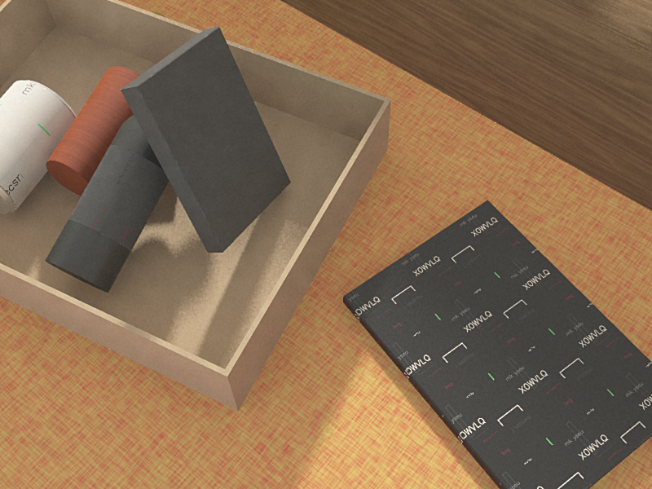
> How much distance separates the camera from the bottle located at column 111, row 210 (centimeters)? Round it.
Roughly 72 centimeters
> Please report the distance between the lens and the spot at column 161, row 434. I need it in centimeters. Round it.
Roughly 70 centimeters
> How far are the spot at column 553, row 285 and the box located at column 209, row 138 from each other (centimeters)? Round it.
Roughly 33 centimeters
> Say the depth of the box located at column 209, row 138. I need it in centimeters. Round it.
Roughly 72 centimeters
> Work out how far the spot at column 161, row 434 is from the bottle located at column 111, row 210. I need it in centimeters. Round it.
Roughly 19 centimeters
> So how far away from us is the spot at column 553, row 285 in this picture (centimeters)? Round it.
Roughly 75 centimeters
